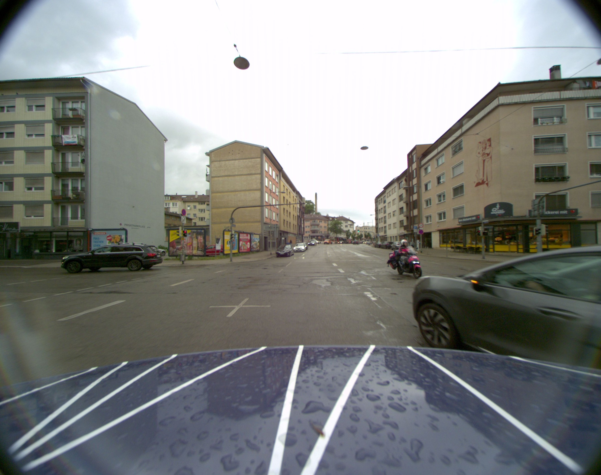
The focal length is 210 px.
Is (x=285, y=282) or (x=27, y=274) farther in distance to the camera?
(x=27, y=274)

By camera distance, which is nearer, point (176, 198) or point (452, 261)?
point (452, 261)

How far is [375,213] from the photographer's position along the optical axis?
72.4 metres

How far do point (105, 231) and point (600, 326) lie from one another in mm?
29236

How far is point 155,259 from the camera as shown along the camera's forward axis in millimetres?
13704

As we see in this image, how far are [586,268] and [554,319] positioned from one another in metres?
25.9

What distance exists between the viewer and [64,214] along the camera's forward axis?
22559mm

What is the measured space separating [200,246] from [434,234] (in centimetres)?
3375

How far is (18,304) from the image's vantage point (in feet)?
21.2

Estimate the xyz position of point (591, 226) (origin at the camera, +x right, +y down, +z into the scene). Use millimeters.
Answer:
(27062, -1202, 19683)

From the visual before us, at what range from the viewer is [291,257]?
2452cm

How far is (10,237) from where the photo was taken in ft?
75.6

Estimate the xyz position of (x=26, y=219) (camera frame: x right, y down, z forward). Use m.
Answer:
(-28.22, -2.03, 21.67)

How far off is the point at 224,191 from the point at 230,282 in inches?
1263

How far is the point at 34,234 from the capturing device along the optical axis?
880 inches

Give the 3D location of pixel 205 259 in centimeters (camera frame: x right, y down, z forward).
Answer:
(-977, 197, 2138)

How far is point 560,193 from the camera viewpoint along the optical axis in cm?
2025

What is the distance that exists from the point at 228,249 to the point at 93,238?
1307 centimetres

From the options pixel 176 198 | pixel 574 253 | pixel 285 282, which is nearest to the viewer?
pixel 285 282

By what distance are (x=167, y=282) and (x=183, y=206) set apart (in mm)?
70438

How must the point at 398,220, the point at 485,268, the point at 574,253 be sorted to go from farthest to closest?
the point at 398,220 → the point at 574,253 → the point at 485,268

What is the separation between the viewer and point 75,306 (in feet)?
20.2

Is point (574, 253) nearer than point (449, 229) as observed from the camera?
Yes
